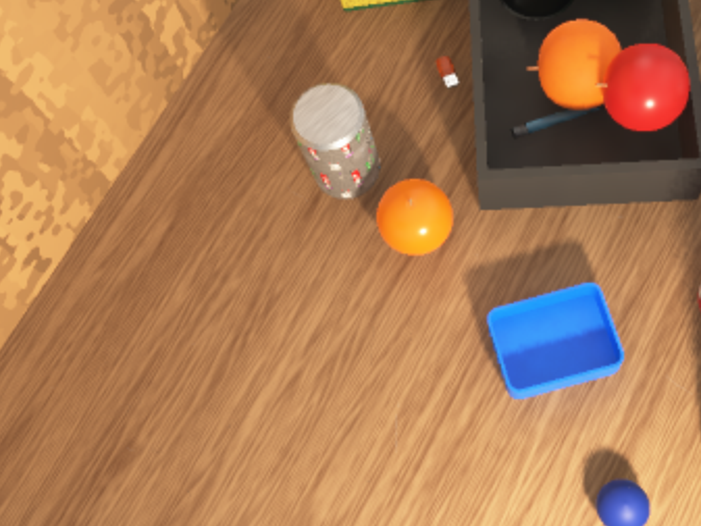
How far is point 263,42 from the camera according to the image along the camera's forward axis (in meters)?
1.008

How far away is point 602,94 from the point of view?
87.2cm

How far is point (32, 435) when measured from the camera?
914 millimetres

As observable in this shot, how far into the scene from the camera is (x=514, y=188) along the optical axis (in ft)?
2.823

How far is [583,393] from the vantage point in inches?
33.37

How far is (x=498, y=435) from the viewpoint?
848mm

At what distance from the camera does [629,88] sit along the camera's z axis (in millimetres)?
807

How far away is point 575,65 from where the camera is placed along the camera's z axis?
2.810 ft

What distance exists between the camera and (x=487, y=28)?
969mm
